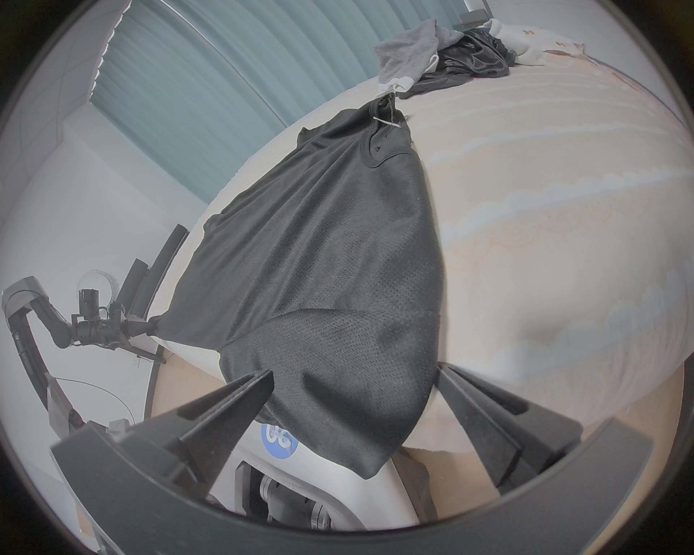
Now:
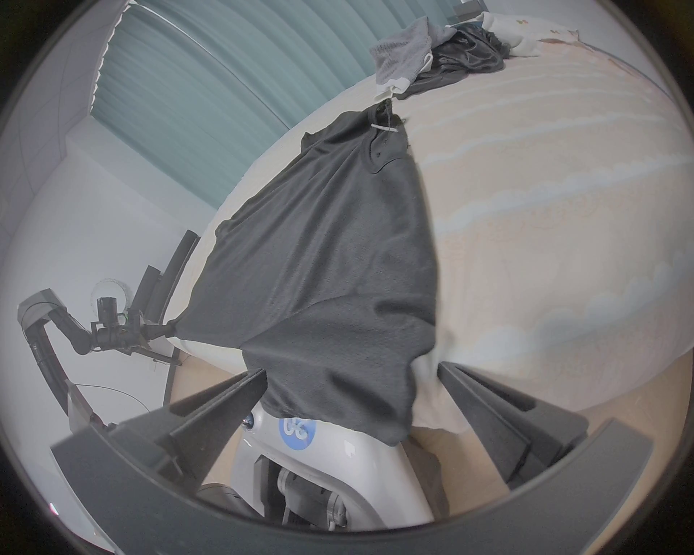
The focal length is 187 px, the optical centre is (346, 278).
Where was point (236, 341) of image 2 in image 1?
[216, 343]
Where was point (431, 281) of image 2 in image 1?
[436, 285]
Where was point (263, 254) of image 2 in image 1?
[249, 249]
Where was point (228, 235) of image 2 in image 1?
[216, 229]
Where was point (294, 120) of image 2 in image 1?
[292, 118]
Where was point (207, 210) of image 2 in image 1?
[198, 204]
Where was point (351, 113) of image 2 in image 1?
[351, 110]
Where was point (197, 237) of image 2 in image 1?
[187, 232]
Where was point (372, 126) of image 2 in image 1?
[373, 119]
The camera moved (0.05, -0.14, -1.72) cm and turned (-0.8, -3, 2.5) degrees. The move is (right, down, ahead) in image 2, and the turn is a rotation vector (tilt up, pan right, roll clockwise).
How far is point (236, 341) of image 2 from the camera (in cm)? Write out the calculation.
Same point in image 1: (216, 343)
Lens distortion: too large to triangulate
Depth by eye ≈ 19.4 cm
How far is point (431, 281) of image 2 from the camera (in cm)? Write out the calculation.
Same point in image 1: (436, 285)
Lens distortion: small
With the camera's turn undone = (436, 285) rotated by (0.8, 3, -2.5) degrees = (449, 278)
Disparity in x = 449 − 431 = 18 px
Pixels from centre = 449 − 346 = 103 px
Depth = (focal length × move right − pixels from centre × move ahead) / disparity = (187 × 0.05 − 103 × (-1.72)) / 18 = (9.35 − (-177.16)) / 18 = 186.51 / 18 = 10.4 cm
